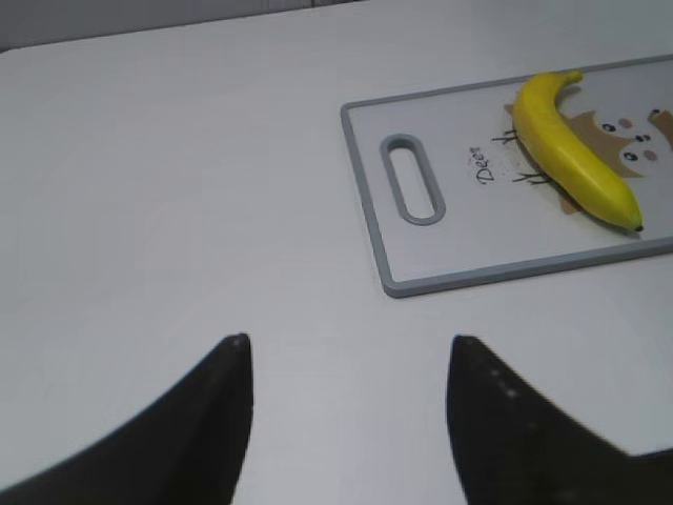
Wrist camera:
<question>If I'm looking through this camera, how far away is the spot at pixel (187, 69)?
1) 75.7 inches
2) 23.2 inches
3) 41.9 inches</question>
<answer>2)</answer>
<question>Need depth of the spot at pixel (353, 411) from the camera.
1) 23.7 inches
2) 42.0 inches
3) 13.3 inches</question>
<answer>3)</answer>
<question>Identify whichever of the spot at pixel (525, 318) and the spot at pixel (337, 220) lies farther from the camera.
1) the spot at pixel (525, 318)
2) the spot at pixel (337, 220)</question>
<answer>2)</answer>
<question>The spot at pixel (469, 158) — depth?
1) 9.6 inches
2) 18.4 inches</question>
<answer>2)</answer>
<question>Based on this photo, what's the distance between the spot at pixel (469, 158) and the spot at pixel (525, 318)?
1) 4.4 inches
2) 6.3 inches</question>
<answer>2)</answer>
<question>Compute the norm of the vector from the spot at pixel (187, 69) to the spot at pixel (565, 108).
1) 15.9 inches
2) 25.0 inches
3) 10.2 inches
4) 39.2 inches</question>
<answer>1)</answer>
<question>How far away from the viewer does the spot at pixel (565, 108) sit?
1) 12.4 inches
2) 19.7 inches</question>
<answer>2)</answer>
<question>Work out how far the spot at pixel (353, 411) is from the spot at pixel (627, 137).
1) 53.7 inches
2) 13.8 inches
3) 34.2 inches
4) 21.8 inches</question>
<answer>2)</answer>
